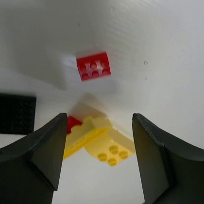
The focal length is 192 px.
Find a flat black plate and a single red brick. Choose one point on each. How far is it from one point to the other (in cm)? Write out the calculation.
Flat black plate: pixel (5, 112), depth ≈ 16.4 cm
Single red brick: pixel (94, 66), depth ≈ 14.3 cm
Offset across the image ≈ 8.6 cm
Depth offset = 16.4 − 14.3 = 2.1 cm
Straight-line distance = √(offset across the image² + depth offset²) = √(8.6² + 2.1²) = 8.9 cm
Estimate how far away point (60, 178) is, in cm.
25.1
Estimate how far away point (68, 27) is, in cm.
13.0
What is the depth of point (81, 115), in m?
0.18
